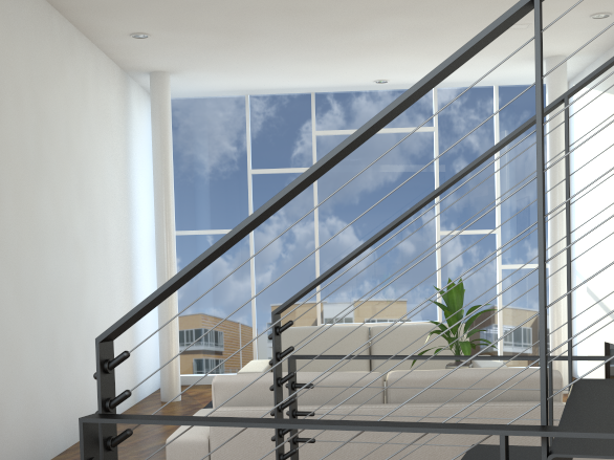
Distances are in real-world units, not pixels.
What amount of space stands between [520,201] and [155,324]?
3.17 metres

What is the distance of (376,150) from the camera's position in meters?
7.81

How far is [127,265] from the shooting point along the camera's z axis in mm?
6606

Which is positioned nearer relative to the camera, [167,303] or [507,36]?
[507,36]

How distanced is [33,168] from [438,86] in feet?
13.2

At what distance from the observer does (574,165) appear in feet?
24.7

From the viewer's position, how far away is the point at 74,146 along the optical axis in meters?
5.43

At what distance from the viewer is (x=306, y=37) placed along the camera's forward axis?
19.6ft

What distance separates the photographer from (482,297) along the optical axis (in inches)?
305

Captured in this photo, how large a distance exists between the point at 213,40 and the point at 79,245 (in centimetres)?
158

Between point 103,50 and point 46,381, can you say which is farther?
point 103,50

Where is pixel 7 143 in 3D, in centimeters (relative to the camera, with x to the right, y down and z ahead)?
(-138, -40, 433)

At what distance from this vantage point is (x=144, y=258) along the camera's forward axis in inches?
283

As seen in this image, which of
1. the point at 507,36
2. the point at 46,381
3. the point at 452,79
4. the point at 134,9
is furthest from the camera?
the point at 452,79

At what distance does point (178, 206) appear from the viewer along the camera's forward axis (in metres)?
7.85

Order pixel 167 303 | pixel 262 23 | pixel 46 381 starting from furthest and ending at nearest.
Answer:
pixel 167 303 > pixel 262 23 > pixel 46 381

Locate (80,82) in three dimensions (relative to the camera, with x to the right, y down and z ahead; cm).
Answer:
(-135, -87, 561)

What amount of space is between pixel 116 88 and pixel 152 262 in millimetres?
1564

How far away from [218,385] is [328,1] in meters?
2.63

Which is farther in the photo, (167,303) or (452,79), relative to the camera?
(452,79)

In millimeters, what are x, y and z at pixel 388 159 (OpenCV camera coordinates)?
(673, -577, 7809)

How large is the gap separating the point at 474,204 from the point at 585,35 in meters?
1.96

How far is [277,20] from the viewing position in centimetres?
556
